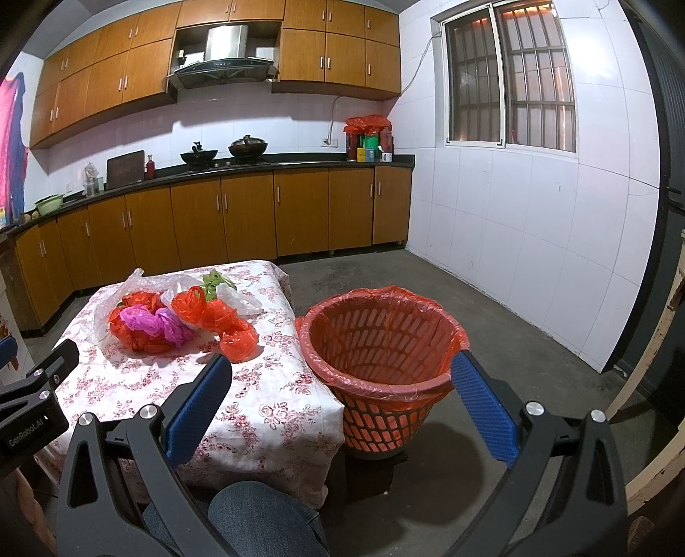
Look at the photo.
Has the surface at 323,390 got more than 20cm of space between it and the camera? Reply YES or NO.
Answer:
YES
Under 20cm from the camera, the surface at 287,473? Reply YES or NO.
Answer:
NO
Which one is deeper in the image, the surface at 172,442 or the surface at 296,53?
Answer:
surface at 296,53
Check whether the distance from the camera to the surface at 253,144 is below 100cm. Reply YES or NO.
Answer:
NO
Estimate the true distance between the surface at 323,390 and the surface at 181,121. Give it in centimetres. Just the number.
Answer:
246.4
